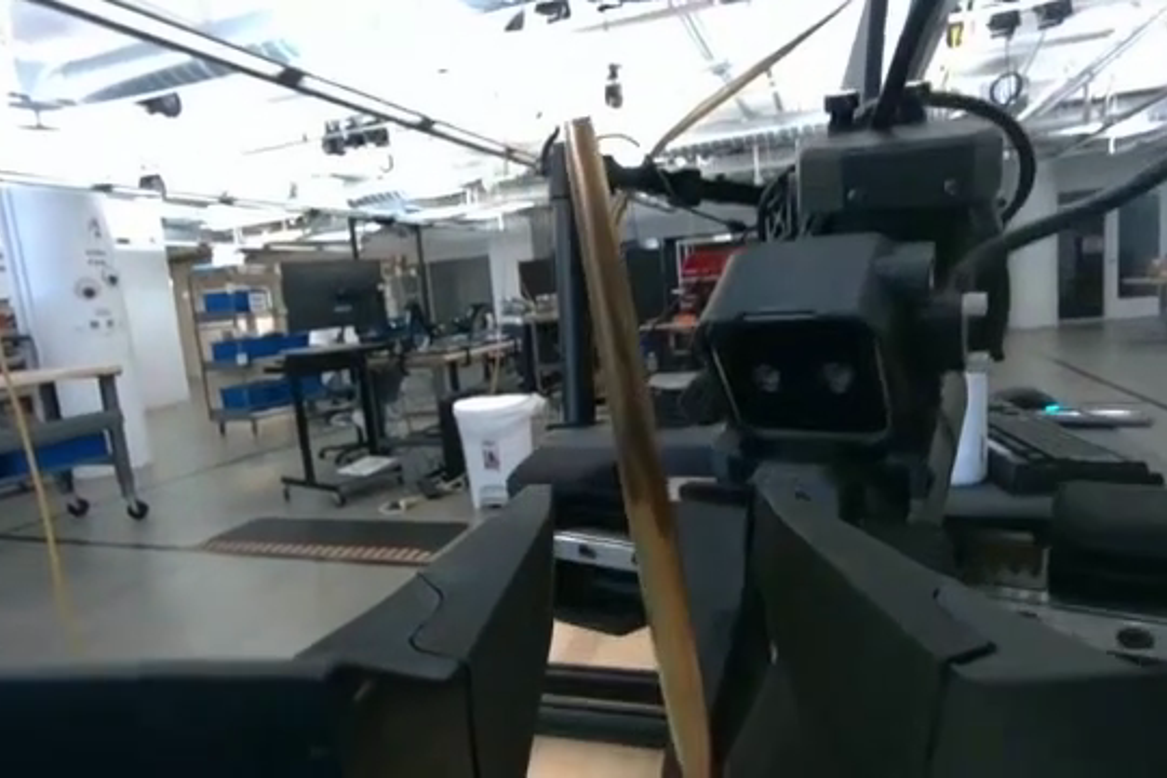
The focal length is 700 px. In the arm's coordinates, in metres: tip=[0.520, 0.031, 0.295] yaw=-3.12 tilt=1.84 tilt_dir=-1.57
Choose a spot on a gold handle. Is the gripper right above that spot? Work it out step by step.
Gold handle: at (690, 709)
Going straight down, the gripper lands at: (659, 518)
Error right in the image: about 0.004 m
Error up in the image: about 0.011 m (measured parallel to the ground, though from here the point appears below the landing spot)
Image right, in the arm's axes = (cos(yaw), sin(yaw)) = (cos(-3.12), sin(-3.12)) = (-1.000, -0.022)
Image up, in the arm's axes = (-sin(yaw), cos(yaw)) = (0.022, -1.000)
Move = error right * image right + error up * image up = 0.004 * (-1.000, -0.022) + 0.011 * (0.022, -1.000) = (-0.004, -0.011) m
Target = tip + move = (0.520, 0.031) + (-0.004, -0.011) = (0.516, 0.020) m
Distance to move = sqrt((-0.004)^2 + (-0.011)^2) = 0.012 m
Lined up (within 0.02 m)? 0.012 < 0.02, so yes
